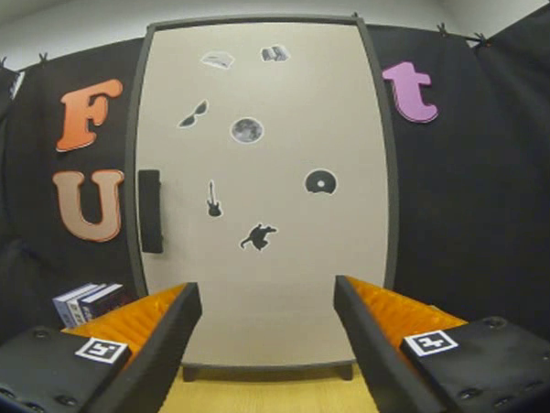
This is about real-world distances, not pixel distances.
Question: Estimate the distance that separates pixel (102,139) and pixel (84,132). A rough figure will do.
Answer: Somewhere around 3 in.

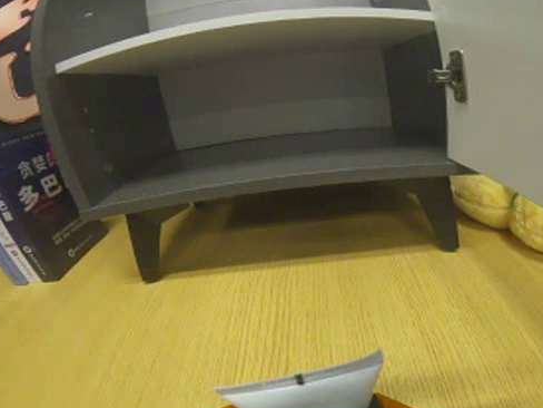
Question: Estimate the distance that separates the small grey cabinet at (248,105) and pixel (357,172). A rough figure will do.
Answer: Somewhere around 9 in.

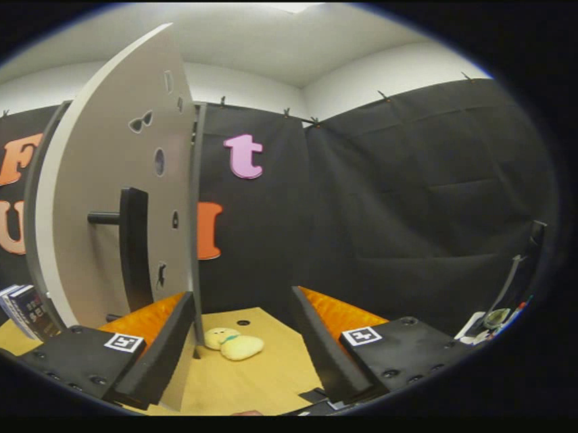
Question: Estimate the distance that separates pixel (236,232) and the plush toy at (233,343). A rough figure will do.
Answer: Somewhere around 22 in.

